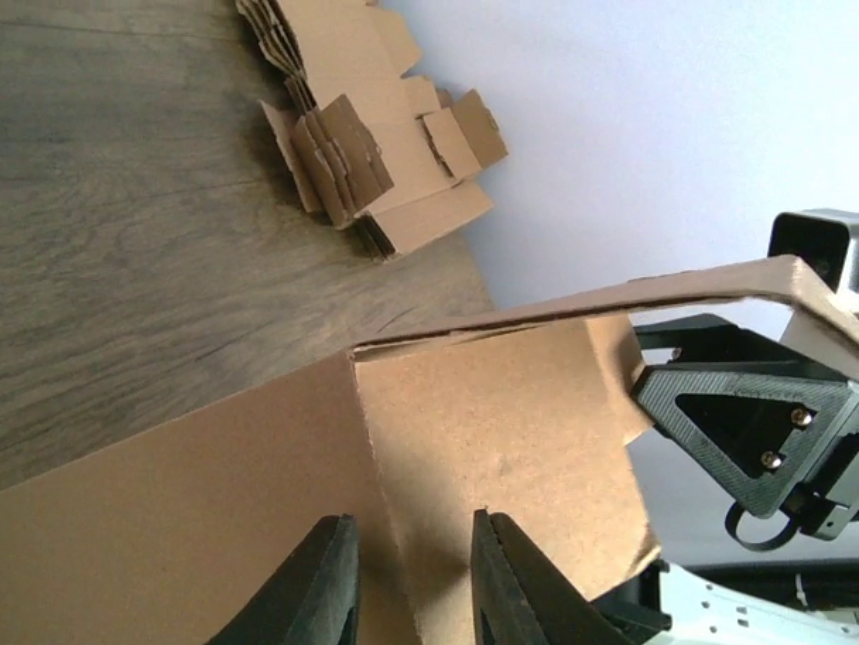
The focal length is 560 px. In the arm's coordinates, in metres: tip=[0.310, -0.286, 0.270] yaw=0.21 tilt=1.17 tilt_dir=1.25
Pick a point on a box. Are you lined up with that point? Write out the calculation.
Box: at (116, 559)
Where the gripper would land if it went straight down: (388, 549)
Gap right in the picture: about -0.004 m
Gap up in the picture: about 0.006 m
Picture right, in the arm's axes = (cos(yaw), sin(yaw)) = (cos(0.21), sin(0.21)) = (0.978, 0.208)
Picture up, in the arm's axes = (-sin(yaw), cos(yaw)) = (-0.208, 0.978)
Move = gap right * picture right + gap up * picture up = -0.004 * (0.978, 0.208) + 0.006 * (-0.208, 0.978) = (-0.005, 0.005) m
Target = tip + move = (0.310, -0.286) + (-0.005, 0.005) = (0.305, -0.281) m
Length of the move = sqrt((-0.005)^2 + 0.005^2) = 0.007 m
Lined up (within 0.02 m)? 0.007 < 0.02, so yes
